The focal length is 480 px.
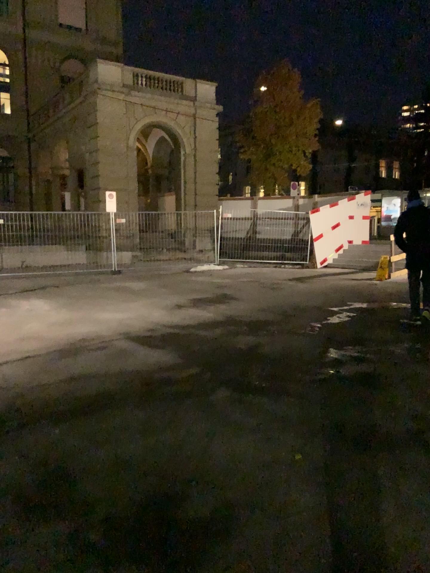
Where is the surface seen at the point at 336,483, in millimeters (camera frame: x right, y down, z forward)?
(660, 1102, 2584)

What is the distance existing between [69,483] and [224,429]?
1083 mm

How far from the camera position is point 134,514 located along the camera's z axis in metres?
2.35

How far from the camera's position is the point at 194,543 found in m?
2.15

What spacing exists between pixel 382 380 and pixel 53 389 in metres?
2.88

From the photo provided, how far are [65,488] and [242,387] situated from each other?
1.87m

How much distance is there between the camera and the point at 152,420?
3467 millimetres

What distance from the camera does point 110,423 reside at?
136 inches

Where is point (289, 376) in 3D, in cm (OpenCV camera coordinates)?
(69, 88, 438)

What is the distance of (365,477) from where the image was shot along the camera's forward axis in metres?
2.64

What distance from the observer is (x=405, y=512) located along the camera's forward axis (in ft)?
7.59

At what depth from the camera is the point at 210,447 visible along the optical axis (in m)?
3.02

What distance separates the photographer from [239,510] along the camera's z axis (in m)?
2.37

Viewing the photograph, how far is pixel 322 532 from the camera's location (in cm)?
219

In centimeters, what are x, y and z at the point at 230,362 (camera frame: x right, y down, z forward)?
(17, 83, 481)
